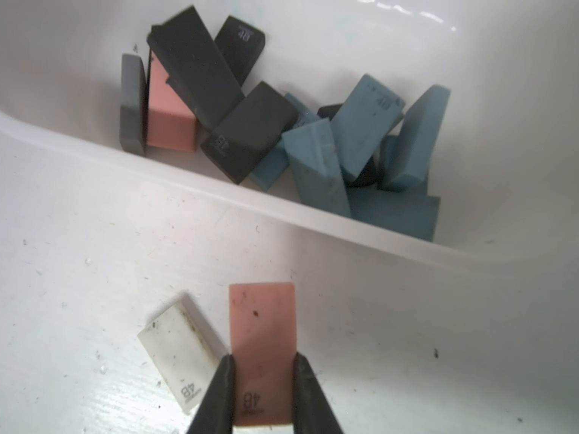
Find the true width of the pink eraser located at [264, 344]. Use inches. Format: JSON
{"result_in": 0.9}
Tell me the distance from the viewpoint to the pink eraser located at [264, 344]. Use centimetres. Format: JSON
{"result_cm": 9.0}
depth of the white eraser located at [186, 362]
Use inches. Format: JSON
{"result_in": 5.0}
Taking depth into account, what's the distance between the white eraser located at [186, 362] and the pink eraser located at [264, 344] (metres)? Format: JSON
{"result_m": 0.060}
